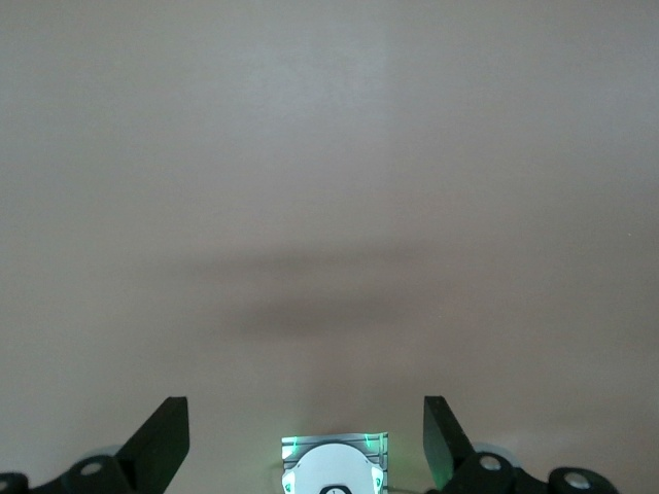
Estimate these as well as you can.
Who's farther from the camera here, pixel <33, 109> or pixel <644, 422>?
pixel <644, 422>
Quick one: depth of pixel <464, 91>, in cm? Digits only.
59.1
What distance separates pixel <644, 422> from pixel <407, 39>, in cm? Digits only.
82.9
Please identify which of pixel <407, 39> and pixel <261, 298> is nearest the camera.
pixel <407, 39>
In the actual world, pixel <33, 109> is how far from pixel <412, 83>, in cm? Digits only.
54.5
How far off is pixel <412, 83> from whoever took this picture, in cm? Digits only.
58.4
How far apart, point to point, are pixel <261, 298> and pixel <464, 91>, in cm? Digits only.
45.1
